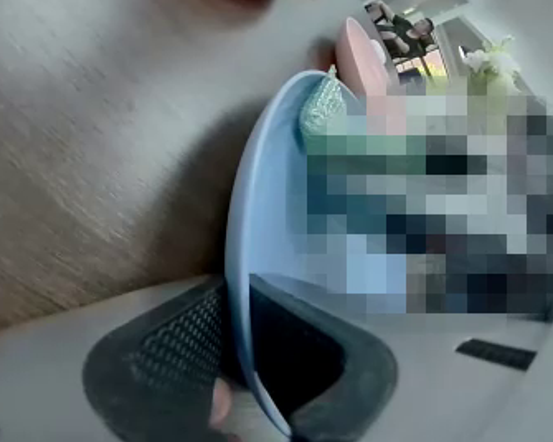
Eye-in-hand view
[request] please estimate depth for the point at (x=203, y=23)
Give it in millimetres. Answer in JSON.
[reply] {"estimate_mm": 115}
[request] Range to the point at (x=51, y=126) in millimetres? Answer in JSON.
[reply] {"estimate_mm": 59}
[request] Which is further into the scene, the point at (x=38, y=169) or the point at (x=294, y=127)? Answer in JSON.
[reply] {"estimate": "point at (x=294, y=127)"}
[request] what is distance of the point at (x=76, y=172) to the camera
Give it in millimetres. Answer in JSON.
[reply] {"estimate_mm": 68}
